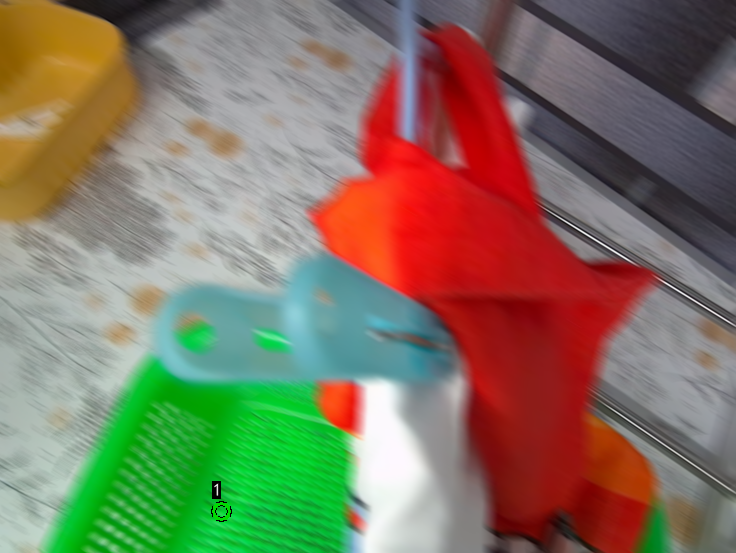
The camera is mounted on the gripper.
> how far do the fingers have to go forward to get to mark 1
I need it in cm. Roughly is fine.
16 centimeters
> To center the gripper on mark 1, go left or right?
left
